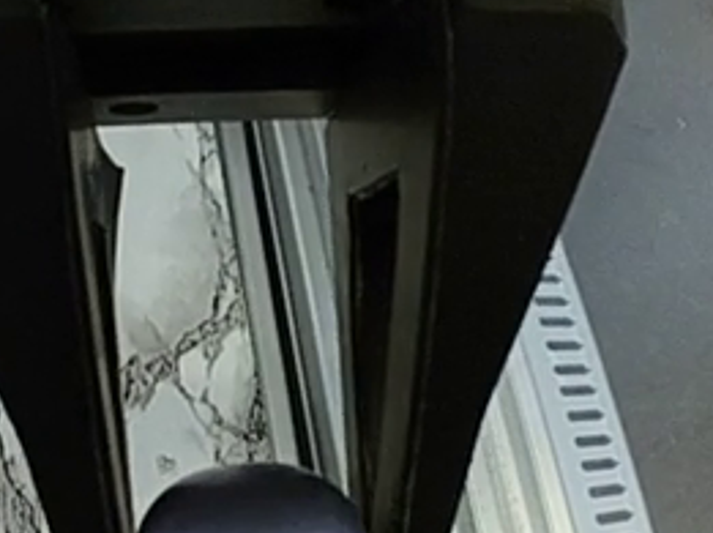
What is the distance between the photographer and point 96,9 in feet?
0.284

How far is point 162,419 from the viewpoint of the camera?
0.285 m

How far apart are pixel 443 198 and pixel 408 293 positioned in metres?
0.012

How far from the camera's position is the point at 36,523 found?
252mm

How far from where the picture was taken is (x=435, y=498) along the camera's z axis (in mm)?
101

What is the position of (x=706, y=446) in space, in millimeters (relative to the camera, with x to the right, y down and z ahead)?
(151, 78, 376)

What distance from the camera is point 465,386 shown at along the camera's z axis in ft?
0.318

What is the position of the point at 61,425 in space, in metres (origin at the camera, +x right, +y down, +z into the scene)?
(-0.029, 0.016, 0.089)

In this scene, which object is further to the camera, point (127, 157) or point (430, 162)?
point (127, 157)

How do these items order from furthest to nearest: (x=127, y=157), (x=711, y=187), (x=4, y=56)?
(x=711, y=187)
(x=127, y=157)
(x=4, y=56)

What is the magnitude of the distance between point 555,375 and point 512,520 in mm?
68

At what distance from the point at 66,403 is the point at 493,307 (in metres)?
0.044

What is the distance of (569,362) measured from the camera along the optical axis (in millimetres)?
369

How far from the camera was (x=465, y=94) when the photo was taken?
0.283 feet

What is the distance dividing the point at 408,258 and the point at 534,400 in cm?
26.9

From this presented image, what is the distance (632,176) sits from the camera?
1.480 ft

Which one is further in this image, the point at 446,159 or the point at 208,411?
the point at 208,411

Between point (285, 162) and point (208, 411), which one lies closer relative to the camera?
point (208, 411)

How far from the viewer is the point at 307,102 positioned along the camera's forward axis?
13.3 cm

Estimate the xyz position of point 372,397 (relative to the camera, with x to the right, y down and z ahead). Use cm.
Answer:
(0.2, 1.7, 12.0)

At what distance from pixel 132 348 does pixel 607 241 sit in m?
0.229

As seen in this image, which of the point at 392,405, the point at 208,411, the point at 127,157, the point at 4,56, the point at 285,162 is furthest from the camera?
the point at 285,162

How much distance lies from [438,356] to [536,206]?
1.8cm
